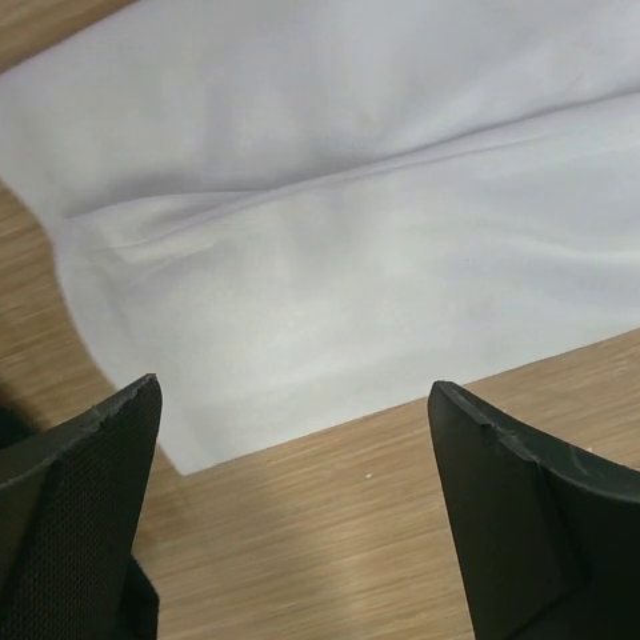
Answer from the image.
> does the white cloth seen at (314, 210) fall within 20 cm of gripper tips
yes
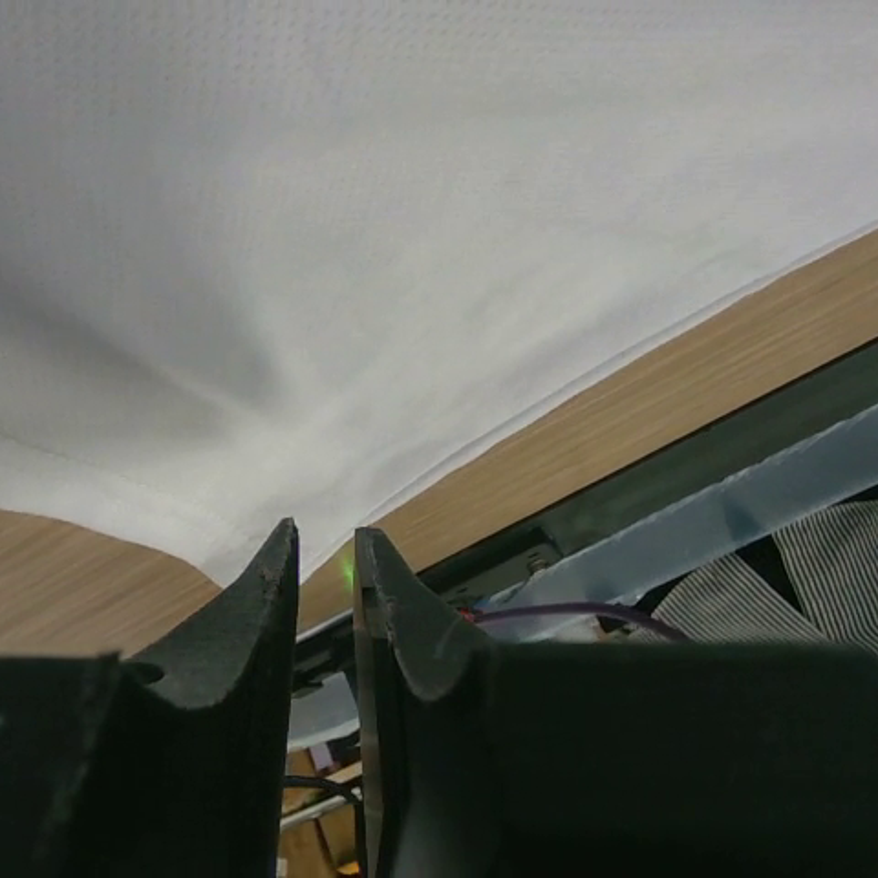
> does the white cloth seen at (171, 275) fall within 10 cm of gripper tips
yes
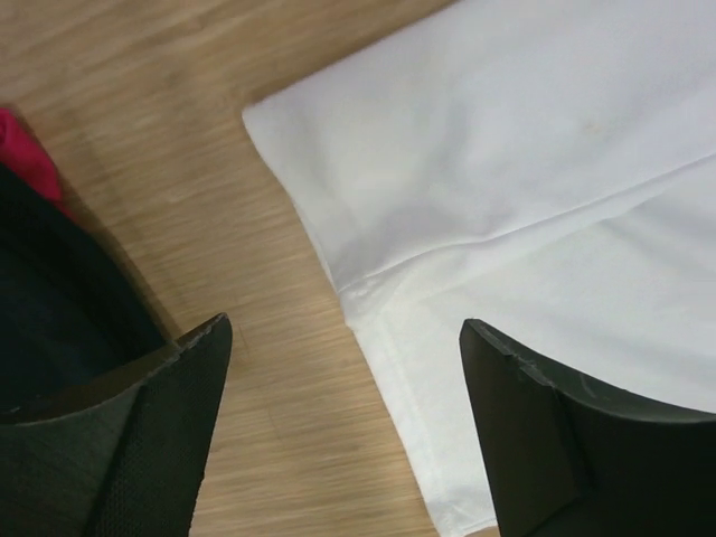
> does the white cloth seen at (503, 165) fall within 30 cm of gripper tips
yes
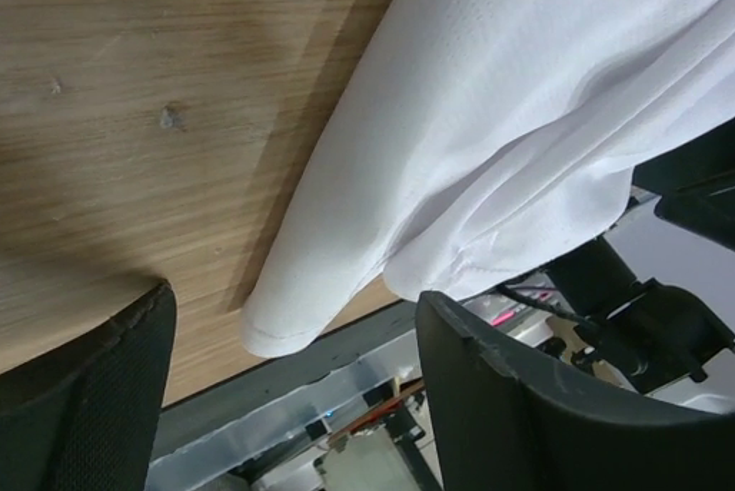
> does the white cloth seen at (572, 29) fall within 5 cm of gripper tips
no
